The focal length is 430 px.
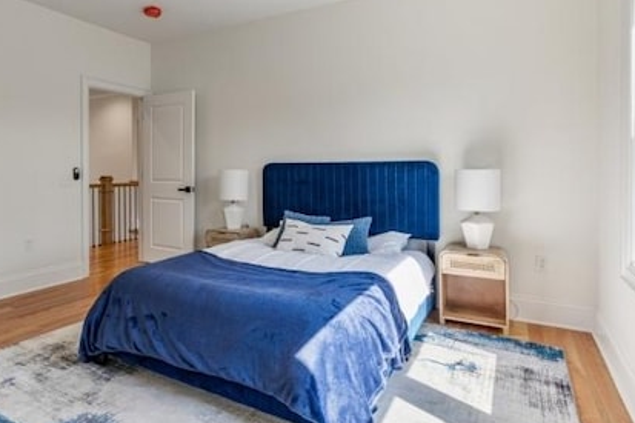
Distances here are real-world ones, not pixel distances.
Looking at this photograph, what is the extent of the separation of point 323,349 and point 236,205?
9.14 ft

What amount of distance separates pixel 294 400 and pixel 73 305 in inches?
107

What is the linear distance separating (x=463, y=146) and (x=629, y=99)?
1259 mm

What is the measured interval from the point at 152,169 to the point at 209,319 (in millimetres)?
3444

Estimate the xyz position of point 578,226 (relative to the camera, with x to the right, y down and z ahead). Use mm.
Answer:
(1841, 89, 3482)

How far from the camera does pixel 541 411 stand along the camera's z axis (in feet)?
7.74

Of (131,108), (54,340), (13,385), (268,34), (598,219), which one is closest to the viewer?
(13,385)

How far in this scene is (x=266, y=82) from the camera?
440 cm

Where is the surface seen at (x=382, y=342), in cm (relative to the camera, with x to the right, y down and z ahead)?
(30, 65, 231)

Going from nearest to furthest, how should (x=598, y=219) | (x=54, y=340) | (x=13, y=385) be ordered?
(x=13, y=385), (x=54, y=340), (x=598, y=219)

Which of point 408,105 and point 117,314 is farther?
point 408,105

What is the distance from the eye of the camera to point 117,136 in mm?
7771

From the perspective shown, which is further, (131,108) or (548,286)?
(131,108)

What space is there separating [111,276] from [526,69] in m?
4.38

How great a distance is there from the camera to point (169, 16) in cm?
412

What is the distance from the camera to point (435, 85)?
3730mm

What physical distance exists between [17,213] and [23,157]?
54 cm

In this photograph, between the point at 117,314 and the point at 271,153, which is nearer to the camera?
the point at 117,314

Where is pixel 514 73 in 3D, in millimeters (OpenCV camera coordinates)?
(1473, -1076, 3517)

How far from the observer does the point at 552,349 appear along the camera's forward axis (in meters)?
3.12

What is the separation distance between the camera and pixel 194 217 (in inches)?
193

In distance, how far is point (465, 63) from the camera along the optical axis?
3.64m

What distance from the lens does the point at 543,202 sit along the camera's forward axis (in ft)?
11.6
